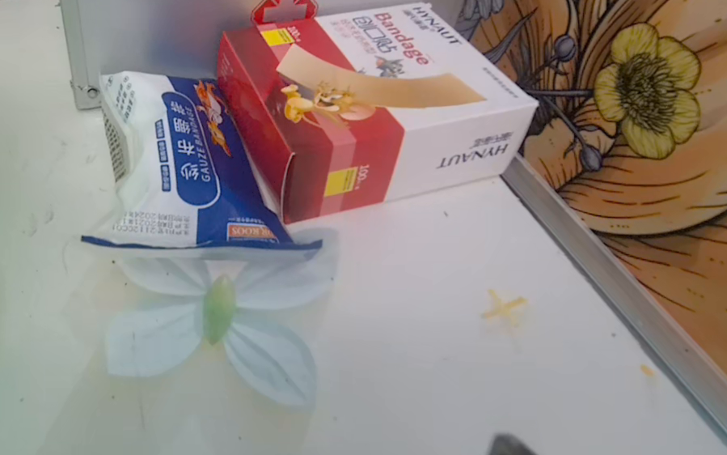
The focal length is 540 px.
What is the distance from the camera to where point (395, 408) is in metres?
0.229

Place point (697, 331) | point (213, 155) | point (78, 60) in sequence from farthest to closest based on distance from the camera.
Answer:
1. point (697, 331)
2. point (78, 60)
3. point (213, 155)

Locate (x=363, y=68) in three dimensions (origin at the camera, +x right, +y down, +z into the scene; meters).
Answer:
(-0.002, -0.077, 0.284)

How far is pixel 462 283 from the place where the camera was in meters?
0.274

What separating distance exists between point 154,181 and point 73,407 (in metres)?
0.089

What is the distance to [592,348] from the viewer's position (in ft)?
0.883

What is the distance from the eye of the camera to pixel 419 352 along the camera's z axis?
24.6 centimetres

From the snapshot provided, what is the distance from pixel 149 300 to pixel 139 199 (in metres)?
0.041

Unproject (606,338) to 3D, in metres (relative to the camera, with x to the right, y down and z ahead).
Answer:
(0.095, 0.040, 0.274)

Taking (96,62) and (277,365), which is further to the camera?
(96,62)

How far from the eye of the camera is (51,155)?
259mm

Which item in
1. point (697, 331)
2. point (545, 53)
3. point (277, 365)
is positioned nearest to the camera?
point (277, 365)

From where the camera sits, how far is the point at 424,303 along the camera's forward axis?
262mm

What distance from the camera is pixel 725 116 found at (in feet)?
1.007

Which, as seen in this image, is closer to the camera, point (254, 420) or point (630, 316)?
point (254, 420)

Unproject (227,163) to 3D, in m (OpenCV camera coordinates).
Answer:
(-0.065, -0.028, 0.251)

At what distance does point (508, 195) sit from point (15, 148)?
0.869ft

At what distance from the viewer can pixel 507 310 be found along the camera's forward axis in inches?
10.65

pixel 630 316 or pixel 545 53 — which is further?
pixel 545 53

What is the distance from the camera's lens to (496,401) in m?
0.242

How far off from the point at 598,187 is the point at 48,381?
0.321 meters

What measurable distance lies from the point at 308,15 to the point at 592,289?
0.194 meters

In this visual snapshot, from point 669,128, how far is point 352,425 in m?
0.226
